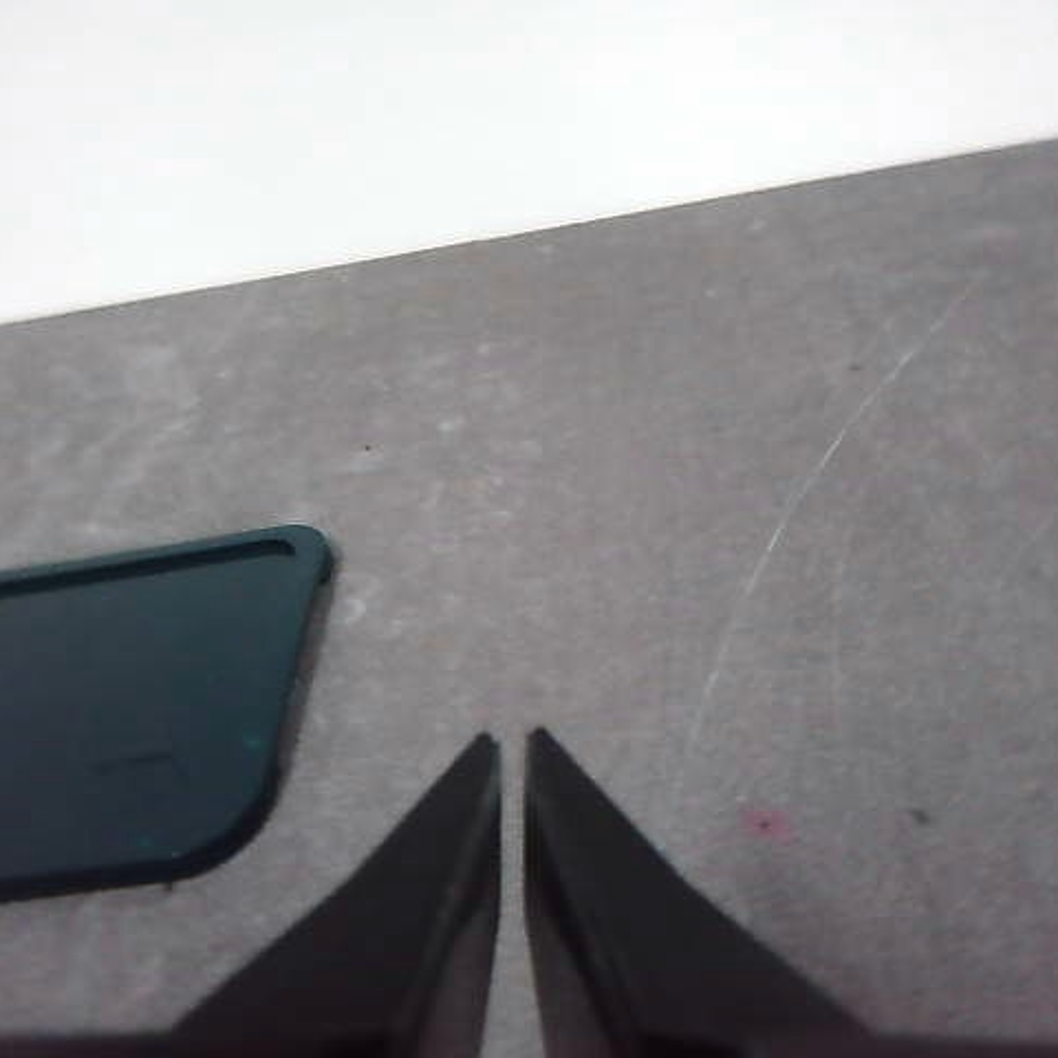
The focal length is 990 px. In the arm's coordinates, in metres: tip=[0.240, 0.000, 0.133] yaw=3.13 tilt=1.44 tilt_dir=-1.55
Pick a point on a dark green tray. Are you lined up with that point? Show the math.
Dark green tray: at (51, 728)
Where the gripper would land if lowered straight down: below the image
Offset right in the image ≈ -0.177 m
Offset up in the image ≈ 0.160 m
Image right, in the arm's axes = (cos(yaw), sin(yaw)) = (cos(3.13), sin(3.13)) = (-1.000, 0.012)
Image up, in the arm's axes = (-sin(yaw), cos(yaw)) = (-0.012, -1.000)
Move = offset right · image right + offset up · image up = -0.177 · (-1.000, 0.012) + 0.160 · (-0.012, -1.000) = (0.175, -0.162) m
Target = tip + move = (0.240, 0.000) + (0.175, -0.162) = (0.415, -0.162) m
Distance to move = √(0.175² + (-0.162)²) = 0.238 m
Lined up (within 0.02 m)? 0.238 ≥ 0.02, so no
